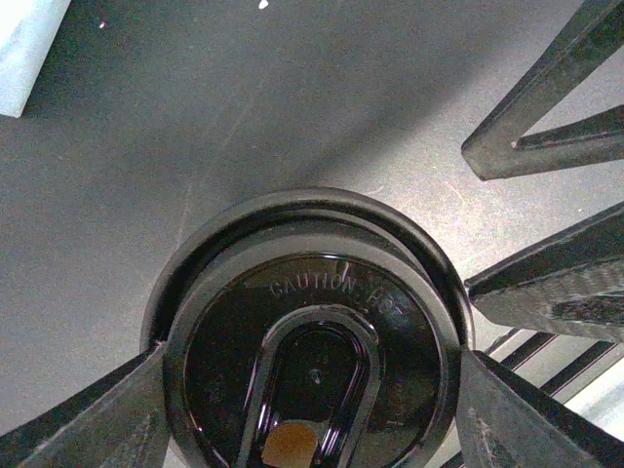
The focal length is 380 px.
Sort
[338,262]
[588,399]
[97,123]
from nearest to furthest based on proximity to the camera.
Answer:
[338,262] < [97,123] < [588,399]

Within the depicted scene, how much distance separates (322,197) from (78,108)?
6.46 inches

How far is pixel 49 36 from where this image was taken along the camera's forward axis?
0.588 ft

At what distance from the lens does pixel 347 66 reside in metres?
0.20

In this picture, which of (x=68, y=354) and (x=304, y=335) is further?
(x=68, y=354)

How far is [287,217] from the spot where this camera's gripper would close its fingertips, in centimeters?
3.8

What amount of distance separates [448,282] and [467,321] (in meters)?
0.01

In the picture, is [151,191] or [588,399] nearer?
[151,191]

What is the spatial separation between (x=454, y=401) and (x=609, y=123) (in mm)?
93

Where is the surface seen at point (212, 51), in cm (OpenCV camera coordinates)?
(-5.1, -9.4, 19.3)

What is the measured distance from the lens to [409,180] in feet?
0.68

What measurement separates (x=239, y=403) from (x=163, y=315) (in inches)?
1.18

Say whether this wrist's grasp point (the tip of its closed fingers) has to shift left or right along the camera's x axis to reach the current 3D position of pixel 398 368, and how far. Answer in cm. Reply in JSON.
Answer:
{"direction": "right", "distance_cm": 1.8}

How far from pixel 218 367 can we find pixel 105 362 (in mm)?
169

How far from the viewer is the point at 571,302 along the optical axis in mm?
85

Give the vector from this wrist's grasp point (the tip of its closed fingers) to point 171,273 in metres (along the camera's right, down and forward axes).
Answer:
(-0.037, -0.024, 0.001)

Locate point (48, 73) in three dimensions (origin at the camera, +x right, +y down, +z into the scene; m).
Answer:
(-0.132, -0.081, 0.189)

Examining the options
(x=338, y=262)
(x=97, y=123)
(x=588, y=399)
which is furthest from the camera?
(x=588, y=399)

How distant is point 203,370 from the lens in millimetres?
88

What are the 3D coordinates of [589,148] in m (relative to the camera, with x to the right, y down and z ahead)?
(0.083, -0.027, 0.114)

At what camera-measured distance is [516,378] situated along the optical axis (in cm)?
7.5

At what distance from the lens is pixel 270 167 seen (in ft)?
0.67

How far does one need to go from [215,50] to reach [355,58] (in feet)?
0.23

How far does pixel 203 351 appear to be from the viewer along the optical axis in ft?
0.29

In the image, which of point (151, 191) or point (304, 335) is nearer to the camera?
point (304, 335)

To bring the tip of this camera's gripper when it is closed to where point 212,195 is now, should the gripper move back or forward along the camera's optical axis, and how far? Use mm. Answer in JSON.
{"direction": "forward", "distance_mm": 107}

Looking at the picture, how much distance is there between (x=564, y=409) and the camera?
0.208 feet
